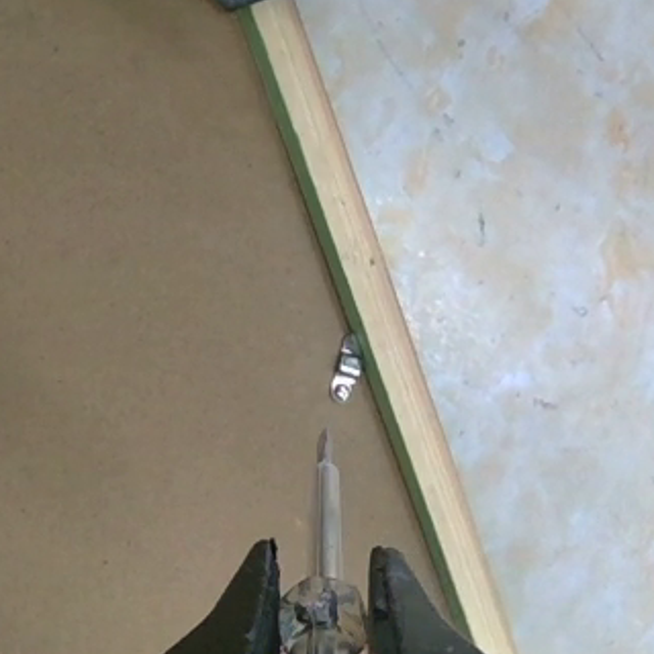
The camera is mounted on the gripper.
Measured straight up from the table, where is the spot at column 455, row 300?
0.0 cm
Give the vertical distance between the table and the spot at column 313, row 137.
1.9 cm
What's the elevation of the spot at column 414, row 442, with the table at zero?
1.7 cm
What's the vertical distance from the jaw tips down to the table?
15.2 cm
